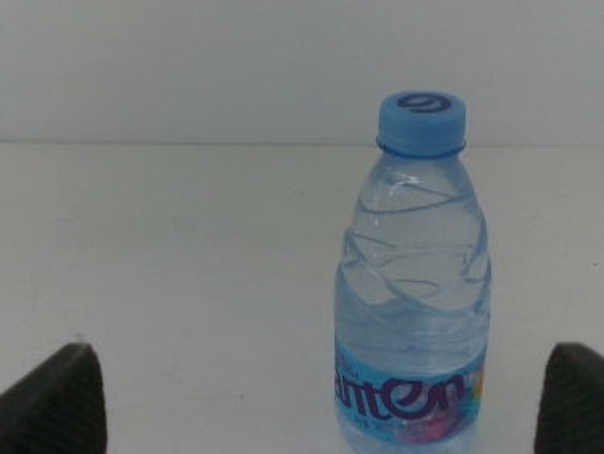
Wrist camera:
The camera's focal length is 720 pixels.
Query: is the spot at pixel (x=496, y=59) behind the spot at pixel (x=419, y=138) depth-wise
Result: yes
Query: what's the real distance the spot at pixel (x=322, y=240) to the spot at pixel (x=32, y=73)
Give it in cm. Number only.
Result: 32.8
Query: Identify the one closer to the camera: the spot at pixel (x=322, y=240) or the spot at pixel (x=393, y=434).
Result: spot at pixel (x=393, y=434)
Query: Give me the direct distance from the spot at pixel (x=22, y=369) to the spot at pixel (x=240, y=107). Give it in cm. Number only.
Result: 32.7
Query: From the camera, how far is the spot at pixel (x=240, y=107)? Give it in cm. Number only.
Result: 63.4
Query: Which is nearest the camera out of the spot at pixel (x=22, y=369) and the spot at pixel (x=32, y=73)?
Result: spot at pixel (x=22, y=369)
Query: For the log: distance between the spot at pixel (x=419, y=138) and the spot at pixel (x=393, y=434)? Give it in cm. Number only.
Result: 12.4
